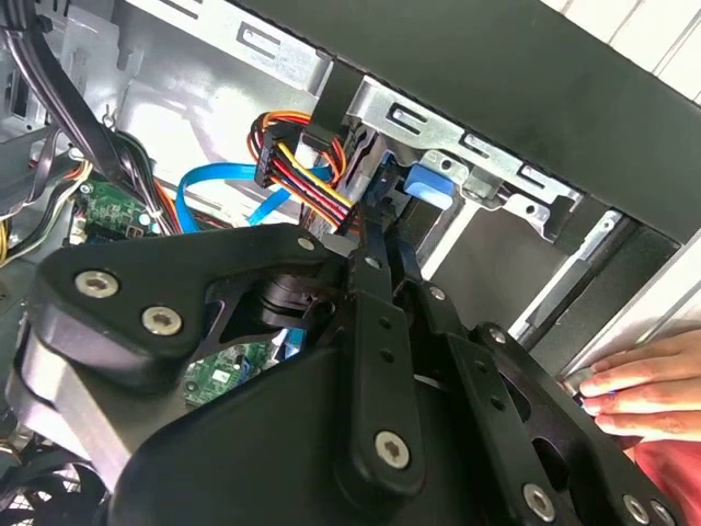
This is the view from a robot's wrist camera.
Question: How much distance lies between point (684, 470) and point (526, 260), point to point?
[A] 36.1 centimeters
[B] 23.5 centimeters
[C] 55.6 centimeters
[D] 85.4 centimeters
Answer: C

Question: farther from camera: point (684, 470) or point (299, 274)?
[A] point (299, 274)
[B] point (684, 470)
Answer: B

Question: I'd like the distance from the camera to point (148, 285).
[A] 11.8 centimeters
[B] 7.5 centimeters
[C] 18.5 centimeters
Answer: B

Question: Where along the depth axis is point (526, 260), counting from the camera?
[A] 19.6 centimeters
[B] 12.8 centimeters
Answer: A

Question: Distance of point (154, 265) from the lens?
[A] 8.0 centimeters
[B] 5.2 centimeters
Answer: A

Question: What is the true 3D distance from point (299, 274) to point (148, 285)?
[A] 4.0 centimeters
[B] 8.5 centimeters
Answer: A

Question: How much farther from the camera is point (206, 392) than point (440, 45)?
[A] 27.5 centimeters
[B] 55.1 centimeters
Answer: A

